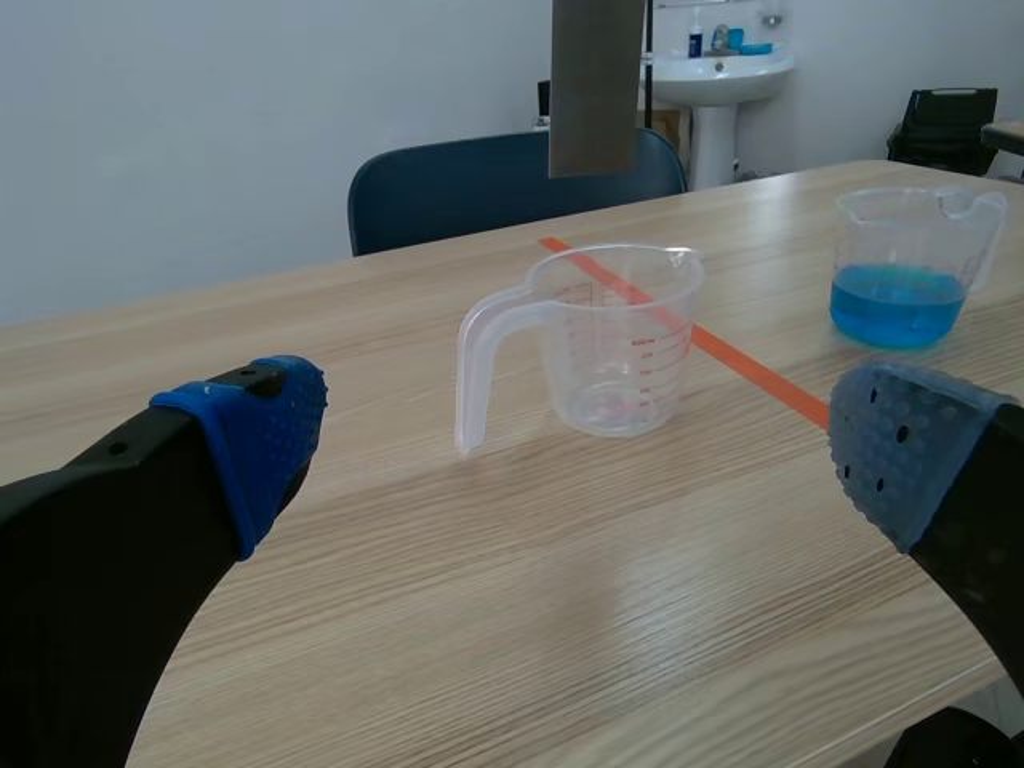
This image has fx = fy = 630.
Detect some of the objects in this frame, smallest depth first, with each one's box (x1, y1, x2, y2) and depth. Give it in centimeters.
- clear plastic measuring cup: [456, 245, 704, 454], 30.0 cm
- clear plastic measuring cup: [830, 187, 1008, 347], 38.8 cm
- dark blue chair: [349, 130, 686, 256], 78.0 cm
- black chair: [888, 90, 998, 176], 227.8 cm
- blue cup: [728, 29, 746, 51], 236.9 cm
- white pedestal sink: [653, 46, 795, 190], 237.2 cm
- metal faucet: [706, 24, 738, 56], 238.8 cm

